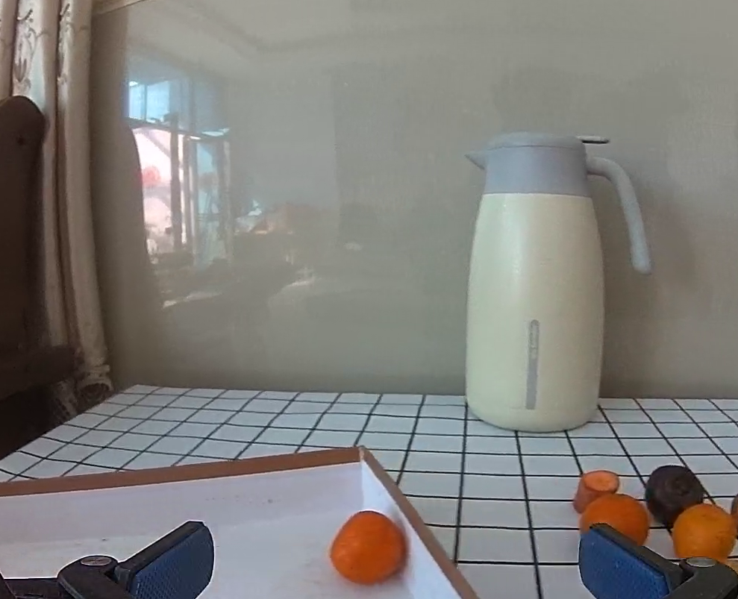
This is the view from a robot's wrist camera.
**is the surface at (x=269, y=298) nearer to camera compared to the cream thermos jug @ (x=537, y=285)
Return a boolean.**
False

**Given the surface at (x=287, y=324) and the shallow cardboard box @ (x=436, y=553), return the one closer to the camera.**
The shallow cardboard box @ (x=436, y=553).

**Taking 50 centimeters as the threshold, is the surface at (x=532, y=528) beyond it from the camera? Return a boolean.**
False

